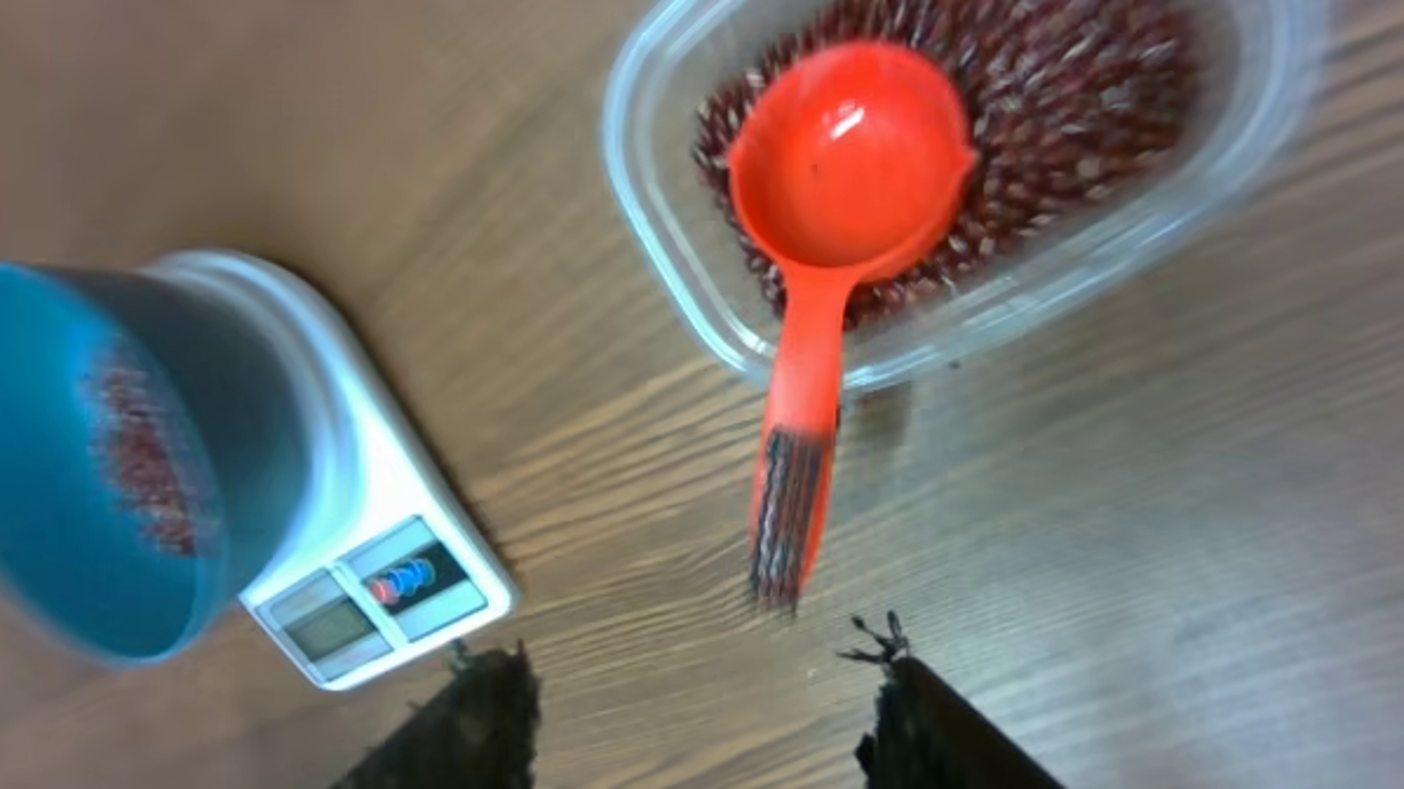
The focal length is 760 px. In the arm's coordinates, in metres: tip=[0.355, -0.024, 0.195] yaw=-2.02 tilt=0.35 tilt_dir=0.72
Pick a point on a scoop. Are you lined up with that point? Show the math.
Scoop: at (851, 156)
Going straight down, the gripper lands at: (897, 359)
Error right in the image ~ -0.016 m
Error up in the image ~ 0.069 m
Image right, in the arm's axes = (cos(yaw), sin(yaw)) = (cos(-2.02), sin(-2.02)) = (-0.434, -0.901)
Image up, in the arm's axes = (-sin(yaw), cos(yaw)) = (0.901, -0.434)
Move = error right * image right + error up * image up = -0.016 * (-0.434, -0.901) + 0.069 * (0.901, -0.434) = (0.069, -0.016) m
Target = tip + move = (0.355, -0.024) + (0.069, -0.016) = (0.424, -0.040) m
Length of the move = sqrt(0.069**2 + (-0.016)**2) = 0.071 m
Lined up (within 0.02 m)? 0.071 >= 0.02, so no
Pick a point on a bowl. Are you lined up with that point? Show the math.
Bowl: at (700, 38)
Going straight down, the gripper lands at: (897, 359)
Error right in the image ~ -0.051 m
Error up in the image ~ 0.099 m
Image right, in the arm's axes = (cos(yaw), sin(yaw)) = (cos(-2.02), sin(-2.02)) = (-0.434, -0.901)
Image up, in the arm's axes = (-sin(yaw), cos(yaw)) = (0.901, -0.434)
Move = error right * image right + error up * image up = -0.051 * (-0.434, -0.901) + 0.099 * (0.901, -0.434) = (0.111, 0.003) m
Target = tip + move = (0.355, -0.024) + (0.111, 0.003) = (0.466, -0.021) m
Length of the move = sqrt(0.111**2 + 0.003**2) = 0.111 m
Lined up (within 0.02 m)? 0.111 >= 0.02, so no
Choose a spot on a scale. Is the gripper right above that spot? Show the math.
Scale: at (381, 583)
Going straight down, the gripper lands at: (897, 359)
Error right in the image ~ -0.237 m
Error up in the image ~ -0.126 m
Image right, in the arm's axes = (cos(yaw), sin(yaw)) = (cos(-2.02), sin(-2.02)) = (-0.434, -0.901)
Image up, in the arm's axes = (-sin(yaw), cos(yaw)) = (0.901, -0.434)
Move = error right * image right + error up * image up = -0.237 * (-0.434, -0.901) + (-0.126) * (0.901, -0.434) = (-0.011, 0.268) m
Target = tip + move = (0.355, -0.024) + (-0.011, 0.268) = (0.344, 0.244) m
Length of the move = sqrt((-0.011)**2 + 0.268**2) = 0.268 m
Lined up (within 0.02 m)? 0.268 >= 0.02, so no
